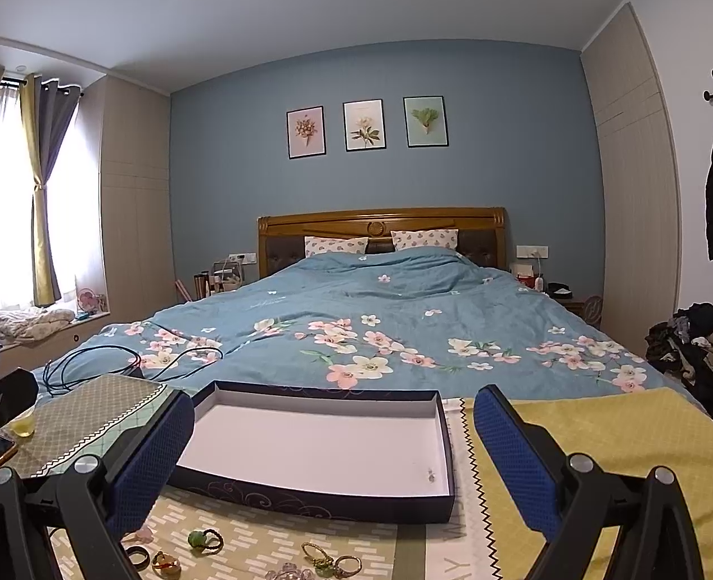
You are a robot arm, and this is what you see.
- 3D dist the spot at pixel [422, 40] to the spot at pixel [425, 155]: 1.00 meters.
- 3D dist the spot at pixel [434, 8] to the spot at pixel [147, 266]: 2.96 meters.
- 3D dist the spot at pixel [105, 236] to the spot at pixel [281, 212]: 1.40 meters.
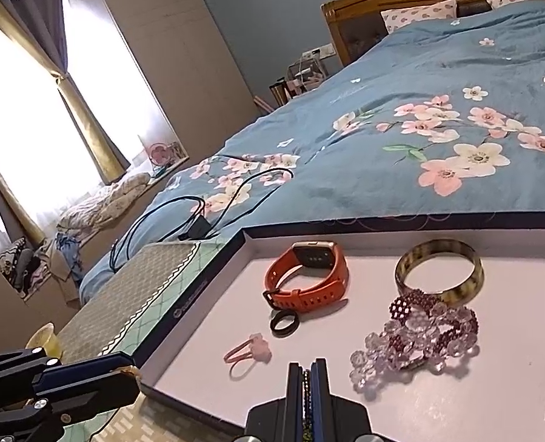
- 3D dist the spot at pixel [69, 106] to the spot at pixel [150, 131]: 0.66 meters.
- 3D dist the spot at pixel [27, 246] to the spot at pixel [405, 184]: 2.22 meters.
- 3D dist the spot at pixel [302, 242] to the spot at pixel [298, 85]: 2.38 meters.
